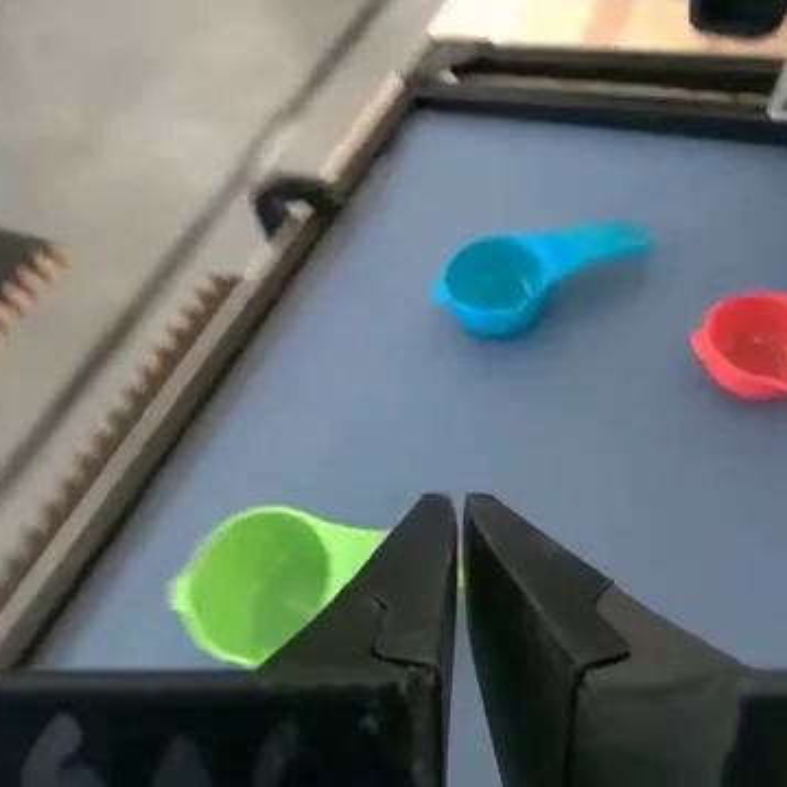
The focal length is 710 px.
**Question:** Should a gripper that must stay clear of the blue cup at pixel x=506, y=272 avoid moving left from the green cup at pixel x=278, y=558, as seen by the camera?
**Answer:** no

**Question:** As the camera sees it, on which side, right or left, is the green cup at pixel x=278, y=558 free to be touched without a sideways swipe also catching the blue cup at pixel x=506, y=272?
**Answer:** left

